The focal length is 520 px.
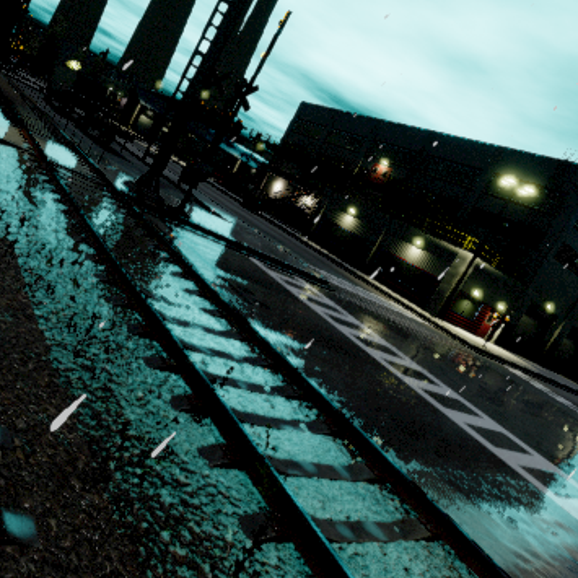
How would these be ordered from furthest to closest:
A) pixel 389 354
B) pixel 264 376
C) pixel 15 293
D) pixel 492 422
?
pixel 389 354 > pixel 492 422 > pixel 264 376 > pixel 15 293

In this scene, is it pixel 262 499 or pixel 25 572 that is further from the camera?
pixel 262 499

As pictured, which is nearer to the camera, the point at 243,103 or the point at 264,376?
the point at 264,376

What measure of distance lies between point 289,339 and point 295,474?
18.7 feet

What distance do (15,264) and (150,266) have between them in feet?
10.5

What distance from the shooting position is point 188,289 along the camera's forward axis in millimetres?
9523

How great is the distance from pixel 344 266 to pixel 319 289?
18.3m

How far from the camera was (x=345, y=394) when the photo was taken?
9.18 meters

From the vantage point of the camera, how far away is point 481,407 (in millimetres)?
14706

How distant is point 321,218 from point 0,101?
96.6 feet

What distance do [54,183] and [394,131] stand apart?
4900cm

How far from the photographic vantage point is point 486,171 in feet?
150

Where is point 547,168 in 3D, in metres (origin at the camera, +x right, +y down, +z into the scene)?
(20.33, -9.65, 42.08)

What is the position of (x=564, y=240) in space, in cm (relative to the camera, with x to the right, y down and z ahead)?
(2058, -380, 4035)

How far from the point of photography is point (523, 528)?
7.63 metres

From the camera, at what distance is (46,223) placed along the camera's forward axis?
8842 millimetres

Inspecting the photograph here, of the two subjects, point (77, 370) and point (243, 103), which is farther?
point (243, 103)

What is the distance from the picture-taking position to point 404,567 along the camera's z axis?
15.1 ft

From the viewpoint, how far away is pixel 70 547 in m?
2.96

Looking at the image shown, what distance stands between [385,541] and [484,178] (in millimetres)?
45518

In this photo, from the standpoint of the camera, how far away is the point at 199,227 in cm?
1804

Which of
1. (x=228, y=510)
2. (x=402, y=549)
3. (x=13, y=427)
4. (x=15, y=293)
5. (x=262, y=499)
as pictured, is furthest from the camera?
(x=15, y=293)

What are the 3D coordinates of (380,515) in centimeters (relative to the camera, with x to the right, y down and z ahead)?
(88, 221, 527)
